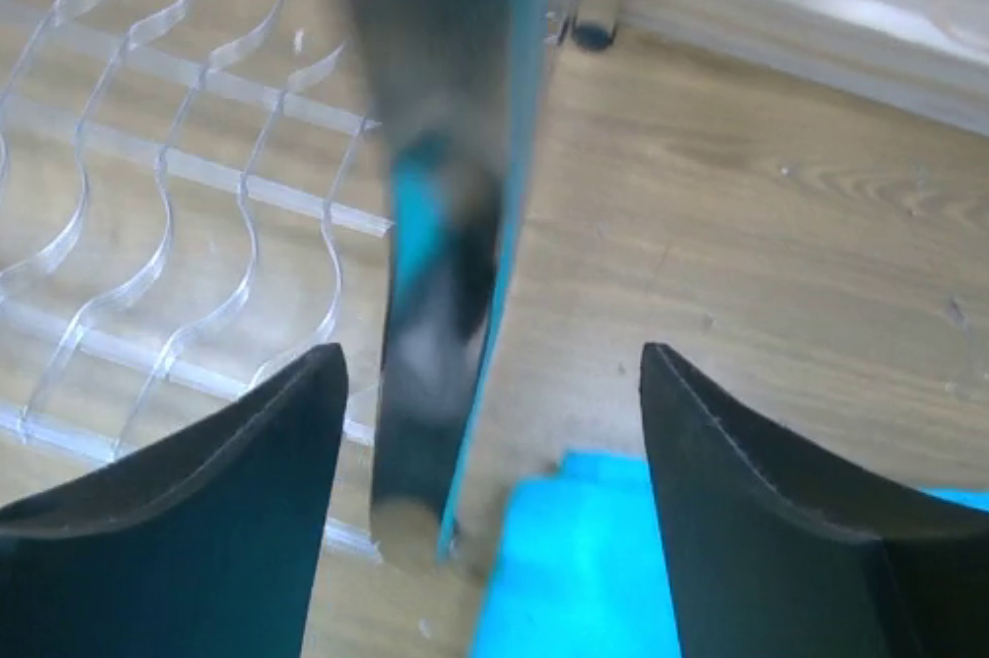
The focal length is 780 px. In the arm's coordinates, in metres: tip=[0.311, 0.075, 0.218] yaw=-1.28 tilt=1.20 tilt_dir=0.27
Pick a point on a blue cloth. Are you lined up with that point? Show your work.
Blue cloth: pixel (576, 645)
Going straight down, the gripper lands at: (490, 362)
Gap right in the picture ≈ 0.031 m
Gap up in the picture ≈ -0.072 m
Picture right, in the arm's axes = (cos(yaw), sin(yaw)) = (cos(-1.28), sin(-1.28)) = (0.287, -0.958)
Picture up, in the arm's axes = (-sin(yaw), cos(yaw)) = (0.958, 0.287)
Move = gap right × picture right + gap up × picture up = 0.031 × (0.287, -0.958) + (-0.072) × (0.958, 0.287) = (-0.060, -0.050) m
Goal = tip + move = (0.311, 0.075) + (-0.060, -0.050) = (0.251, 0.025) m
Length of the move = √((-0.060)² + (-0.050)²) = 0.078 m
Lined up (within 0.02 m)? 0.078 ≥ 0.02, so no
